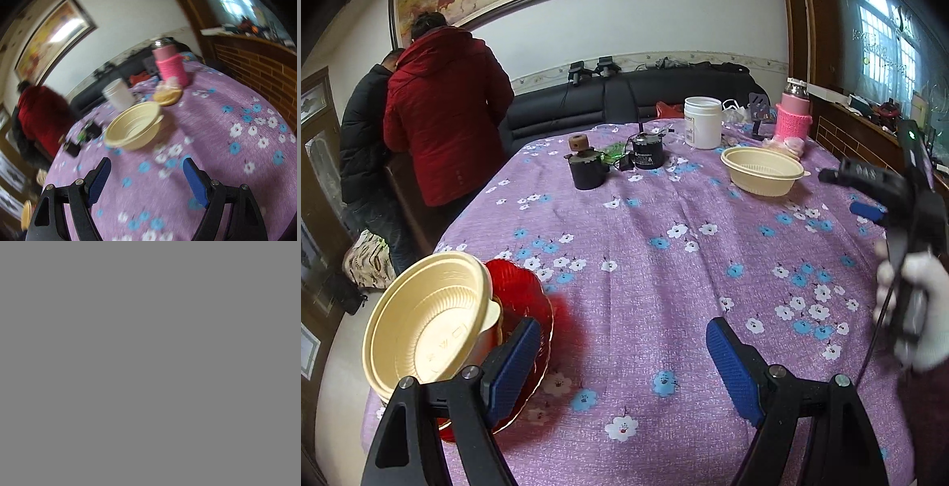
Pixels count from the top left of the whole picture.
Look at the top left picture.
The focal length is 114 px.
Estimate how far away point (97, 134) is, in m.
0.384
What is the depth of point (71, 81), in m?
1.398
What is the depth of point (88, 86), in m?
1.412
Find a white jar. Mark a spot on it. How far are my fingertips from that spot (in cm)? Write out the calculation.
Where the fingertips would meet: at (147, 159), depth ≈ 12.9 cm
White jar: at (118, 97), depth ≈ 38.2 cm
Forward = object depth − fingertip depth = 38.2 − 12.9 = 25.3 cm
Right of the fingertips ≈ -9.8 cm
Down from the fingertips ≈ -14.4 cm
Distance = √(forward² + right² + down²) = √(25.3² + (-9.8)² + (-14.4)²) = 30.7 cm
